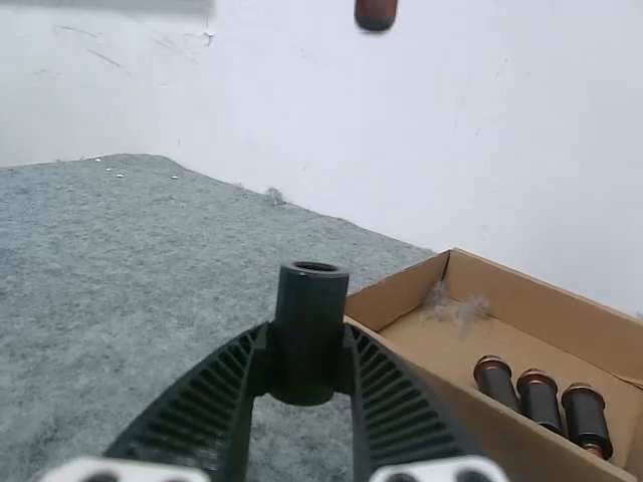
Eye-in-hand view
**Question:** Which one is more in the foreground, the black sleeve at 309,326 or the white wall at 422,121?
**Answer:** the black sleeve

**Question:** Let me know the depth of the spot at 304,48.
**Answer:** 54.2 cm

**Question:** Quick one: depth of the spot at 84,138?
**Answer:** 84.0 cm

